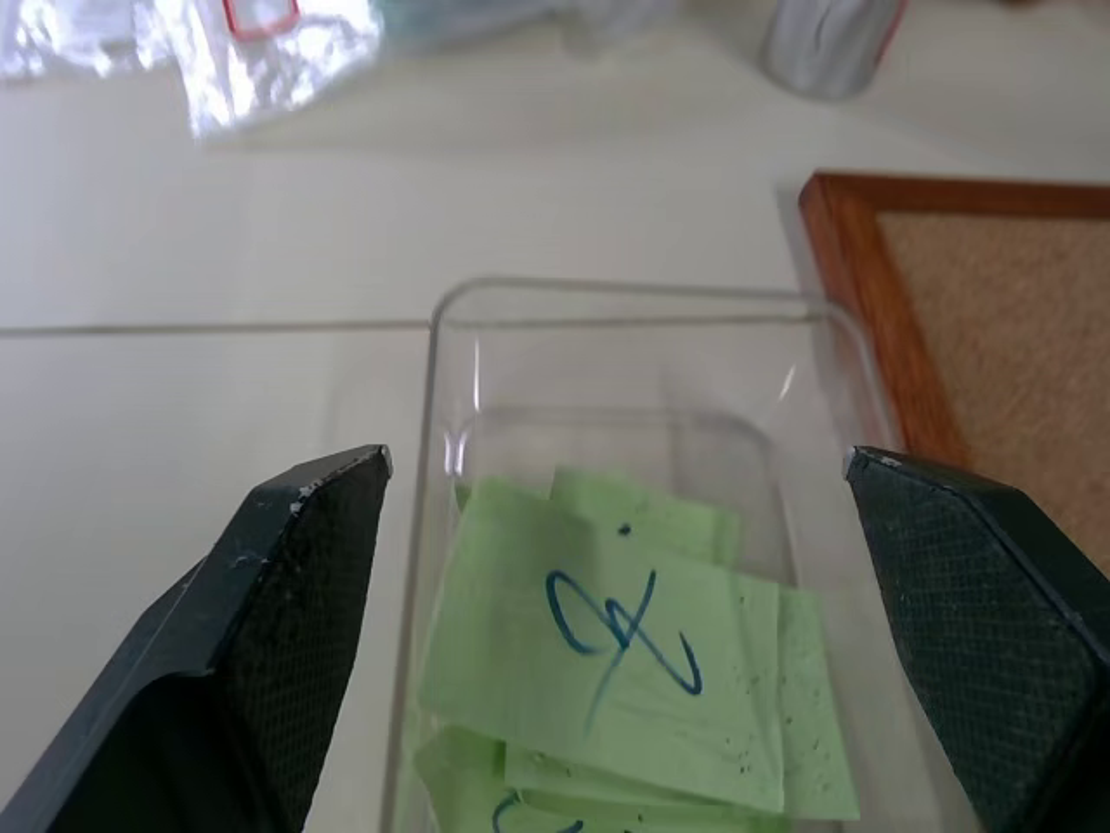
The width of the still-pinned light-green paper note near x=510, y=675 is 0.048 meters.
A ruler laid along the still-pinned light-green paper note near x=510, y=675 would read about 0.068 meters.
Straight-line distance, the green note near x=680, y=528 to the still-pinned light-green paper note near x=510, y=675: 0.058 meters.
Based on the photo, the length of the green note near x=680, y=528 is estimated at 0.050 meters.
